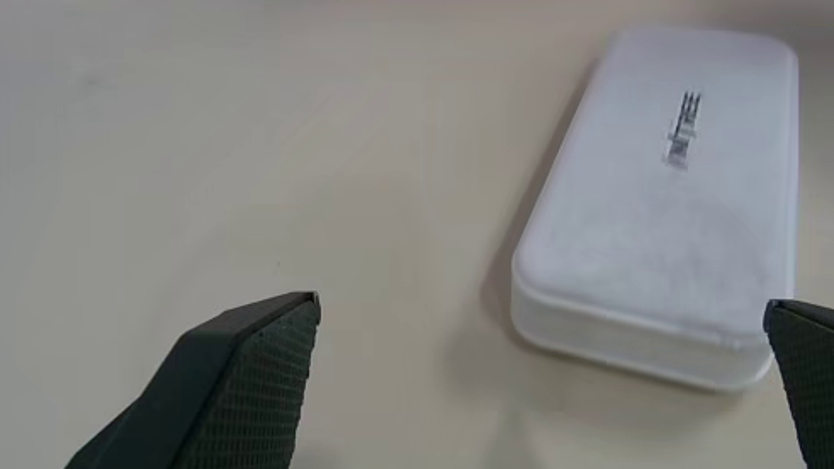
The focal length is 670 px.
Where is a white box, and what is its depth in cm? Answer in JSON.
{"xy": [668, 199], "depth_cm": 18.5}
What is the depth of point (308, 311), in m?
0.100
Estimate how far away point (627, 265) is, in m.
0.169
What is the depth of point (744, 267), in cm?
16.7
